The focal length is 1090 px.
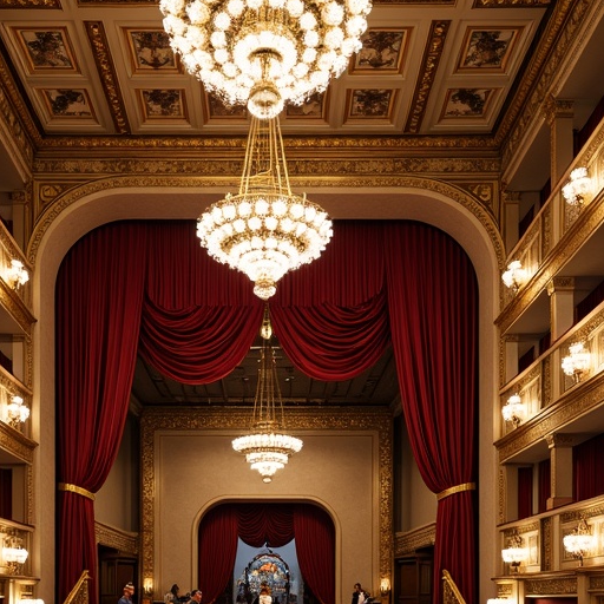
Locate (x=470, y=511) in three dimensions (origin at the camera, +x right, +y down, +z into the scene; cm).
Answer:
(304, 380, 1969)

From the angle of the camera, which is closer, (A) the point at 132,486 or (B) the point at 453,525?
(B) the point at 453,525

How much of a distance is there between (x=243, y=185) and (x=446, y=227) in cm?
772

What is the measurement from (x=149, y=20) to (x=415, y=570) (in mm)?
18276

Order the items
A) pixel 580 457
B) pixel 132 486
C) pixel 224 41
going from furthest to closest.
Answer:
pixel 132 486, pixel 580 457, pixel 224 41

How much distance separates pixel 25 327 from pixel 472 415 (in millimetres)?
8260

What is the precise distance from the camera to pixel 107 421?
790 inches

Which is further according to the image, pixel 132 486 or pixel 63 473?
pixel 132 486

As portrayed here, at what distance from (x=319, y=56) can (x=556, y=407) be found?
25.4 ft

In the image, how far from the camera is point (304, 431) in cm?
3080

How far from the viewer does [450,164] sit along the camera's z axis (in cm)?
1977

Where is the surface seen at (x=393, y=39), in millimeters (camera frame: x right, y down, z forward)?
(1368, -3945, 16569)

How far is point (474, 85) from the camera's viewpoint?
17940 millimetres

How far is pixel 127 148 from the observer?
19.6 metres

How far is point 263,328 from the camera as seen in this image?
913 inches

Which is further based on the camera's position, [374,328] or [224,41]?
[374,328]

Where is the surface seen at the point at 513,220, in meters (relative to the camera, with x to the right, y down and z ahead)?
(3.77, -1.45, 19.59)

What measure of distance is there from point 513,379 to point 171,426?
46.7 feet

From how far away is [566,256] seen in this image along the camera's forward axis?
15.5 m

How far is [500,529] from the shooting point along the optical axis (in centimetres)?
1847

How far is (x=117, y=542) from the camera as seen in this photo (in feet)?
91.3

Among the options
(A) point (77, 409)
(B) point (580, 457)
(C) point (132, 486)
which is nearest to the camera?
(B) point (580, 457)

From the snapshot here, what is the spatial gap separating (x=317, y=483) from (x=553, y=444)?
1525 cm
